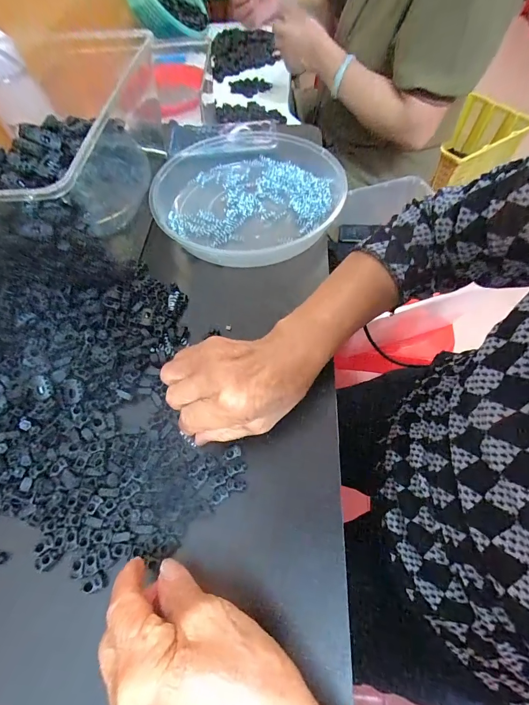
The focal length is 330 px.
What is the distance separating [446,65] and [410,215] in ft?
1.70

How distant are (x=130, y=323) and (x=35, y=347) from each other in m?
0.09

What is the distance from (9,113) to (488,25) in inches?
30.94

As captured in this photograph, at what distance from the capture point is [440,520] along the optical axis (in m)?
0.27

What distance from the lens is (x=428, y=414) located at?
0.32 metres

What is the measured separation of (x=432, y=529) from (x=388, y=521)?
0.05 meters

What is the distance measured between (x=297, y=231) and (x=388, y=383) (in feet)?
0.90

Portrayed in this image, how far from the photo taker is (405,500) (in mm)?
306

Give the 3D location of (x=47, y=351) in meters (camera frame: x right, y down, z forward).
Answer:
(-0.204, -0.001, 0.314)

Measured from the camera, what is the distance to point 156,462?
0.890 feet

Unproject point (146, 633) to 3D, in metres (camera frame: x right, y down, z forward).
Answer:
(-0.056, 0.135, 0.160)

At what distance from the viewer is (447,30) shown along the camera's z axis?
51.6 cm

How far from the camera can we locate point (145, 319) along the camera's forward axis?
0.33 m

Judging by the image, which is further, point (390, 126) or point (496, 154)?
point (496, 154)

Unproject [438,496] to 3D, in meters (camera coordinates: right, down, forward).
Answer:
(0.144, 0.119, 0.276)

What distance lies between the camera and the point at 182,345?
0.34m

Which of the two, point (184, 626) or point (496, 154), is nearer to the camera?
point (184, 626)

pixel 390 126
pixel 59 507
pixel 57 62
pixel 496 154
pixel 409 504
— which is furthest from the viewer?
pixel 496 154

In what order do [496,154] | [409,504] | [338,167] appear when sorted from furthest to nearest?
[496,154] > [338,167] > [409,504]

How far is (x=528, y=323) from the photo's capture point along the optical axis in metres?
0.22

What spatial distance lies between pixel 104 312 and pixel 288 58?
0.68 m

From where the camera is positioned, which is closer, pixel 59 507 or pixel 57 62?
pixel 59 507

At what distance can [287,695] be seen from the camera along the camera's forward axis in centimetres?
15.5
